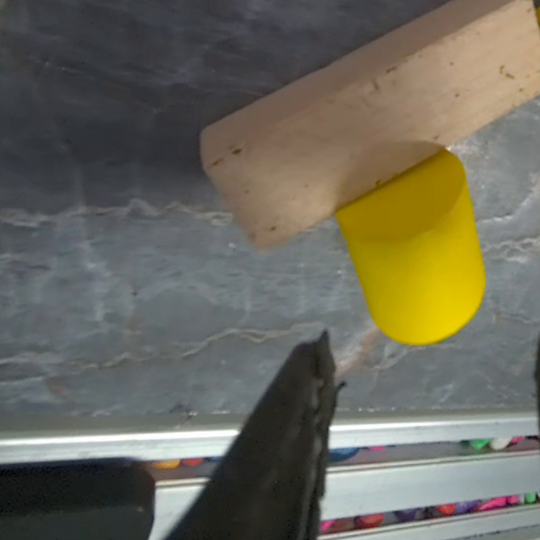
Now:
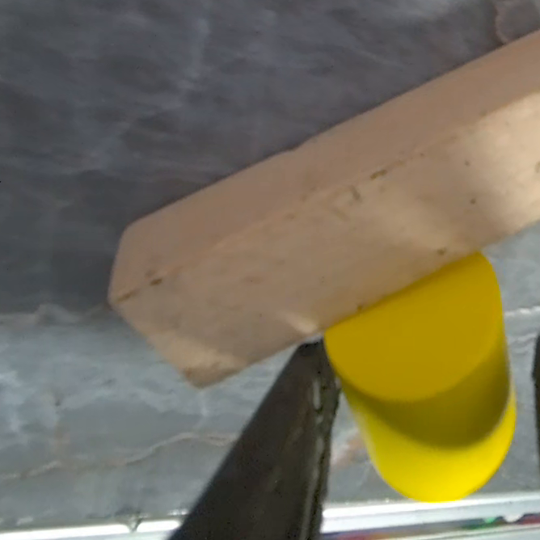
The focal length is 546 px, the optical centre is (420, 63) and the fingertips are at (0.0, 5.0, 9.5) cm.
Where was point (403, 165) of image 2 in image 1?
[408, 63]
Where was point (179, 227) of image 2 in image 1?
[246, 118]
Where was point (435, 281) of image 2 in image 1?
[431, 164]
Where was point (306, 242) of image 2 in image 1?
[341, 124]
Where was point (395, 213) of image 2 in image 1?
[402, 102]
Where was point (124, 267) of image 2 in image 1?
[209, 146]
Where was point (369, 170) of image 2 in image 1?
[385, 67]
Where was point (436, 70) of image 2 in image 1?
[424, 8]
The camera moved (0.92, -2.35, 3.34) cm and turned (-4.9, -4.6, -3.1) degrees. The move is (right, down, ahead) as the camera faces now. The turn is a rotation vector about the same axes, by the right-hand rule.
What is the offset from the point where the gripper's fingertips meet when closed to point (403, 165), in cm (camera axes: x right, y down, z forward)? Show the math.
Same point in image 1: (408, 63)
Lens distortion: small
With the camera's turn undone = (408, 63) rotated by (4.9, 4.6, 3.1) degrees = (453, 17)
Shift in y = 17 − 165 = -148 px
Pixels from centre = 17 − 63 = -46 px
Depth = (focal length × move down − pixels from centre × move ahead) ÷ shift = (546 × (-2.35) − (-46) × 3.34) ÷ (-148) = (-1283.1 − (-153.64)) ÷ (-148) = -1129.46 ÷ (-148) = 7.6 cm
Right of the camera = (x − centre x) × depth ÷ focal length = (403 − 420) × 7.6 ÷ 546 = -0.2 cm
Down from the camera = (y − centre y) × depth ÷ focal length = (165 − 63) × 7.6 ÷ 546 = 1.4 cm
Offset = (right, down, depth) − fingertips = (-0.2, 1.4, 7.6) − (0.0, 5.0, 9.5) = (-0.2, -3.6, -1.9) cm
Between the fingers? no
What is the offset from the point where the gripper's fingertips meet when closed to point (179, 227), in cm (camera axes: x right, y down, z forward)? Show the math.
Same point in image 1: (246, 118)
Lens distortion: small
With the camera's turn undone = (246, 118) rotated by (4.9, 4.6, 3.1) degrees = (292, 62)
Shift in y = 62 − 227 = -165 px
Pixels from centre = 62 − 63 = -1 px
Depth = (focal length × move down − pixels from centre × move ahead) ÷ shift = (546 × (-2.35) − (-1) × 3.34) ÷ (-165) = (-1283.1 − (-3.34)) ÷ (-165) = -1279.76 ÷ (-165) = 7.8 cm
Right of the camera = (x − centre x) × depth ÷ focal length = (179 − 420) × 7.8 ÷ 546 = -3.4 cm
Down from the camera = (y − centre y) × depth ÷ focal length = (227 − 63) × 7.8 ÷ 546 = 2.3 cm
Offset = (right, down, depth) − fingertips = (-3.4, 2.3, 7.8) − (0.0, 5.0, 9.5) = (-3.4, -2.7, -1.7) cm
Between the fingers? no
